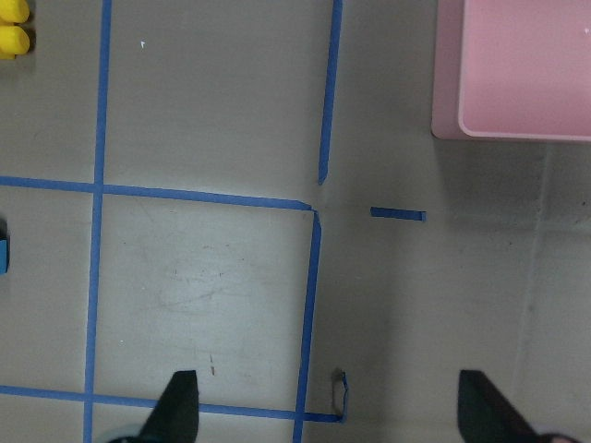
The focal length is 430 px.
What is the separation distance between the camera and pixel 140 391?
19.80 inches

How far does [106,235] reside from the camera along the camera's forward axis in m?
0.470

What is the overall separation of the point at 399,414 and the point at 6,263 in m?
0.477

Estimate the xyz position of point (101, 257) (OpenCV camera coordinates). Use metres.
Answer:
(-0.222, 0.041, 0.475)

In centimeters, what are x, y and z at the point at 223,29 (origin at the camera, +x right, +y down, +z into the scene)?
(-8.0, -19.2, 43.4)

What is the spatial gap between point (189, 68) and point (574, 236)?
1.475 ft

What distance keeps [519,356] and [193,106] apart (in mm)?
460

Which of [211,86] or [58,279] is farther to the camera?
[58,279]

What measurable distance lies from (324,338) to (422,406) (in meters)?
0.146

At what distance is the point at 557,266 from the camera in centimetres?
47.9

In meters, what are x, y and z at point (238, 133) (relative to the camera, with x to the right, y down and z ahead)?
(-0.067, -0.091, 0.452)

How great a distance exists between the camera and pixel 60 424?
0.504m

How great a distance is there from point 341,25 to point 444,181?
7.60 inches

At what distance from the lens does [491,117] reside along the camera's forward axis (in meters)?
0.449

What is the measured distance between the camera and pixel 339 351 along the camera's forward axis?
49.6 cm

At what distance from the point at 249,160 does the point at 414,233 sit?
0.638 ft

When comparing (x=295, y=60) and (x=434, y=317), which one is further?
(x=434, y=317)

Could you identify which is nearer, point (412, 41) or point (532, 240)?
point (412, 41)

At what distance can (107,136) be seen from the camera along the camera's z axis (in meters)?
0.452

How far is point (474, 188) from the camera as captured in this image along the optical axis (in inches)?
18.20

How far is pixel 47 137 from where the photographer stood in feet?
1.483
